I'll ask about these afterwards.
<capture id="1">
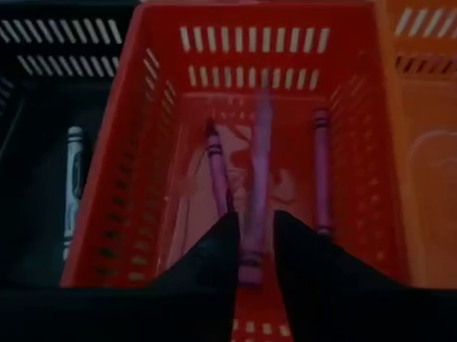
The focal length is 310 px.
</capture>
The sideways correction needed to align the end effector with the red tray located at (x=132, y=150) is 5 centimetres left.
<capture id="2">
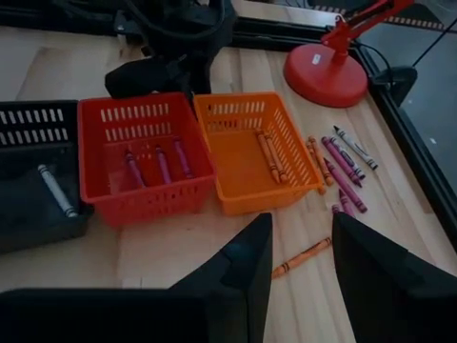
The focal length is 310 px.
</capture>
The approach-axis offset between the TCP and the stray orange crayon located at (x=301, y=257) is 18 centimetres.
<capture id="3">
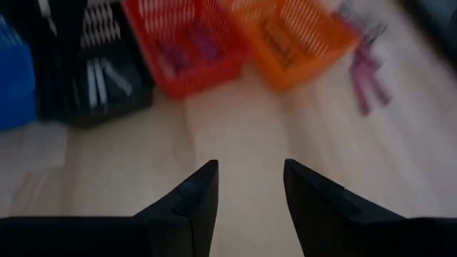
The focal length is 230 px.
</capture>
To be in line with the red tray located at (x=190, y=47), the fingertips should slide 7 centimetres left.
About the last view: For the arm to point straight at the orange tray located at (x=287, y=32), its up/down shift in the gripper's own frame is 7 centimetres up.
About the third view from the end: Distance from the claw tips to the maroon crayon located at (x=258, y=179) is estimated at 6 centimetres.
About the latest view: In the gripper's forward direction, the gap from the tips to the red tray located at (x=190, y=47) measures 25 centimetres.
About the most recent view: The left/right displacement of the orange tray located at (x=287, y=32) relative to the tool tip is 7 centimetres right.
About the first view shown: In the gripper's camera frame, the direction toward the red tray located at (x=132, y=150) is up.
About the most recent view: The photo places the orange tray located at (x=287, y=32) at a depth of 35 centimetres.
